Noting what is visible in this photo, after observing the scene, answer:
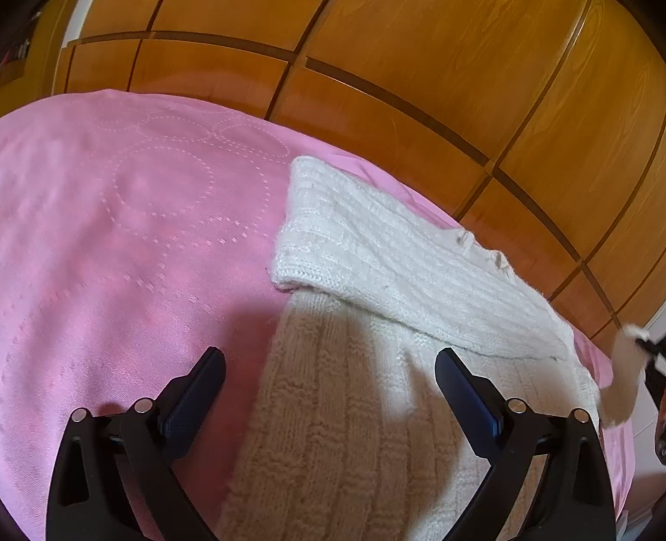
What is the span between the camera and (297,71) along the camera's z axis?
331 millimetres

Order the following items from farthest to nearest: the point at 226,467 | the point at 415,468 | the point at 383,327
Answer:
1. the point at 383,327
2. the point at 415,468
3. the point at 226,467

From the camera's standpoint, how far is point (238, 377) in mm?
105

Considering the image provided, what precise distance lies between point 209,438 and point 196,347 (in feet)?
0.14

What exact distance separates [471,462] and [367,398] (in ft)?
0.27

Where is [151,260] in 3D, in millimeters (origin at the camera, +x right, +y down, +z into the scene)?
(-101, -6, 121)

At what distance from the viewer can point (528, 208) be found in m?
0.42

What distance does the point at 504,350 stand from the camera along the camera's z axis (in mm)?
186

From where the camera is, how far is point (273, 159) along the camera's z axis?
27.5cm

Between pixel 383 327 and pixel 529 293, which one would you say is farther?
pixel 529 293

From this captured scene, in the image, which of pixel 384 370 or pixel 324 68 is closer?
pixel 384 370

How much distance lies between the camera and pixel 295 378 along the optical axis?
0.374 ft

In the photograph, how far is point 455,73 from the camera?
29.6 centimetres

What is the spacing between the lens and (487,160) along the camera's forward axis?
38.4 cm

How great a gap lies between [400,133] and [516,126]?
22.2 centimetres

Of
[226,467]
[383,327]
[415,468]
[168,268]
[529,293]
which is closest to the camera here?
[226,467]

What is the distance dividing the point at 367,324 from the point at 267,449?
0.313 feet

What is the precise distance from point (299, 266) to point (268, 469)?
0.10 meters

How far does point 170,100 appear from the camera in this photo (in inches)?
11.56

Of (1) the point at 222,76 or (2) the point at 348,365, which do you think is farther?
(1) the point at 222,76

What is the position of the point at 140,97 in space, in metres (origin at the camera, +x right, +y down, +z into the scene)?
(-0.303, -0.277, 0.261)

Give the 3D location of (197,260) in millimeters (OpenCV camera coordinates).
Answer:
(-78, -6, 139)
